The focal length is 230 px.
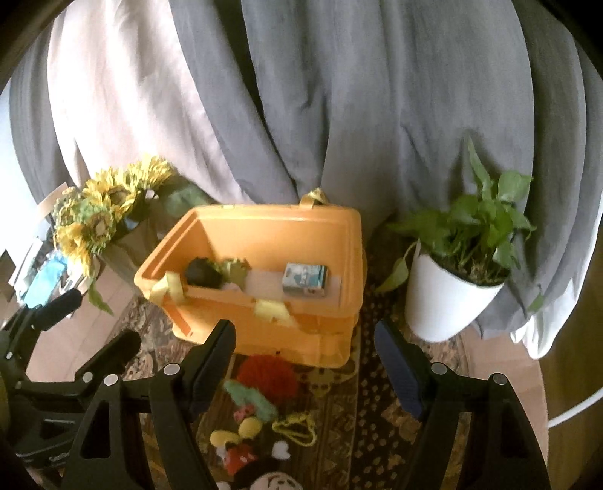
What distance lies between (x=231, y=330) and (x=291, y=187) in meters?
0.314

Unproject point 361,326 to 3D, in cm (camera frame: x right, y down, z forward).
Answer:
(8.9, 10.8, 35.0)

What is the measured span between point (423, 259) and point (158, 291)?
12.51 inches

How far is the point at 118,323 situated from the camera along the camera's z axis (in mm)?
356

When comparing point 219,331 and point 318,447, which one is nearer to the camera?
point 219,331

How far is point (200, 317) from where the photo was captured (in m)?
0.294

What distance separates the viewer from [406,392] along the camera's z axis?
0.070m

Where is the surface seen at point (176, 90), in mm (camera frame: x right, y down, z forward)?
(-244, -319, 301)

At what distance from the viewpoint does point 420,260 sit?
256 millimetres

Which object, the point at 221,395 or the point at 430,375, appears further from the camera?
the point at 221,395

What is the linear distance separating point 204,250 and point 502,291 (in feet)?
1.749

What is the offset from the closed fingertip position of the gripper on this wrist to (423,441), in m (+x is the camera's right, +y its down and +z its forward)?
(0.031, 0.013, -0.087)

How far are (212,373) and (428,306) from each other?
0.280m

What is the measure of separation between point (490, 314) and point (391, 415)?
23.4 cm

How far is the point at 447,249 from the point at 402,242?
20.0cm

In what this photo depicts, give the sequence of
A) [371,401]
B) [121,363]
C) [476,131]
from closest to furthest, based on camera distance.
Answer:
[121,363] → [476,131] → [371,401]

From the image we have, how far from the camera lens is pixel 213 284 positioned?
33.9 centimetres

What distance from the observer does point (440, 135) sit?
0.824ft

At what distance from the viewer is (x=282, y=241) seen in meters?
0.386

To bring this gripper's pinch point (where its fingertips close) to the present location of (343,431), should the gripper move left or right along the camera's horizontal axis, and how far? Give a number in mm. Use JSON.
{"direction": "right", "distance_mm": 48}

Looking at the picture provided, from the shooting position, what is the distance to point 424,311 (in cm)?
28.8

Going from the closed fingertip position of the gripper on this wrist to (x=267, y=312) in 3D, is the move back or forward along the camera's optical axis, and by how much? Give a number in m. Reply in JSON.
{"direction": "forward", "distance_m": 0.082}

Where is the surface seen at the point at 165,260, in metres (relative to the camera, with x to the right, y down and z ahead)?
(-0.210, 0.002, 0.302)

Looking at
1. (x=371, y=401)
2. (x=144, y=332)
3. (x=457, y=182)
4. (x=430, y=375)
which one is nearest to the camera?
(x=430, y=375)

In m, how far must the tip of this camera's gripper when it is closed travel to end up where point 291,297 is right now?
0.261

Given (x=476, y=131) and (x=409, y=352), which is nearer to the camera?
(x=409, y=352)

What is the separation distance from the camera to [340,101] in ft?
0.736
